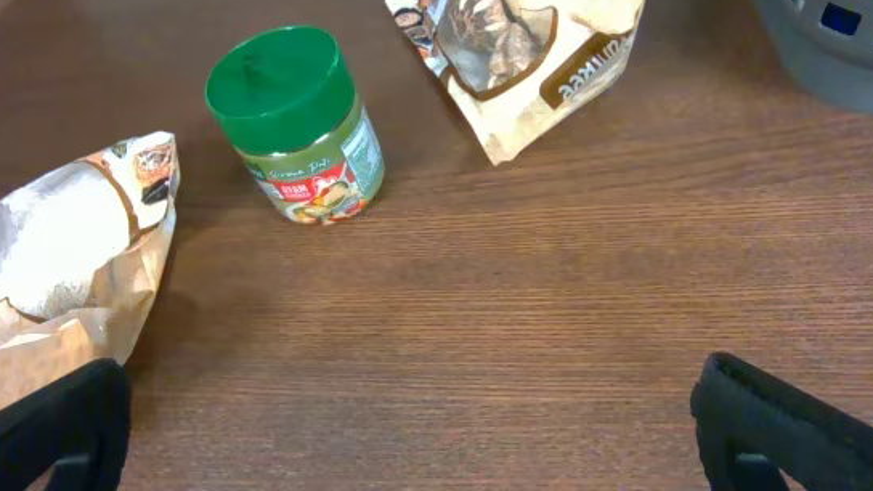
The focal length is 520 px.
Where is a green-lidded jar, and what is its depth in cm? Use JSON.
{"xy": [281, 97], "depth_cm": 22.8}
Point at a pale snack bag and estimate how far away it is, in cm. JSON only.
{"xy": [523, 42], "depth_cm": 29.4}
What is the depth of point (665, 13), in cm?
33.9
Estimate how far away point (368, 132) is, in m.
0.266
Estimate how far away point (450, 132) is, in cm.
31.2
